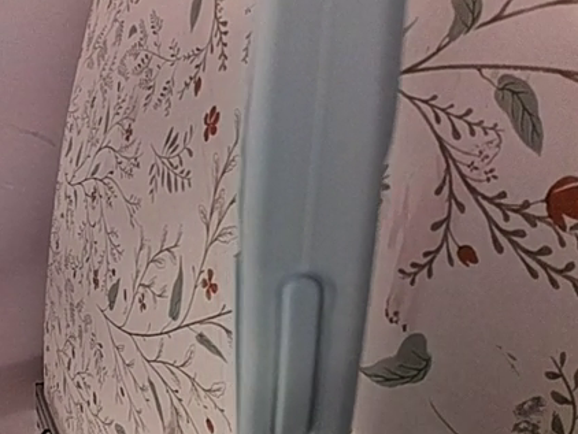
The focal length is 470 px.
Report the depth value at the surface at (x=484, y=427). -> approximately 10.4 cm
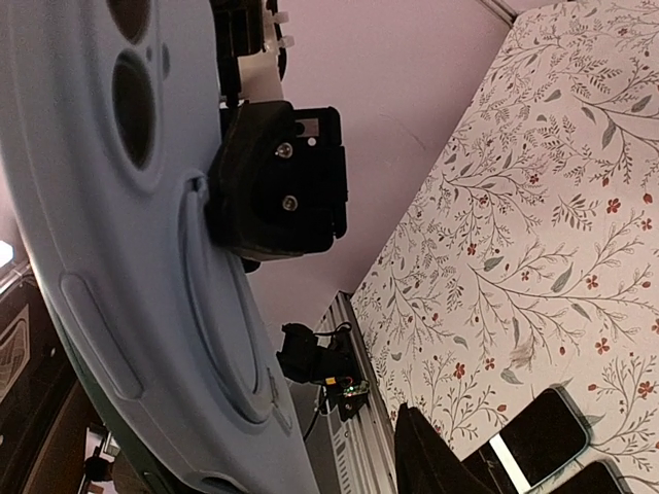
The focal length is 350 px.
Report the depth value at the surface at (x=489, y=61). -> approximately 63.2 cm
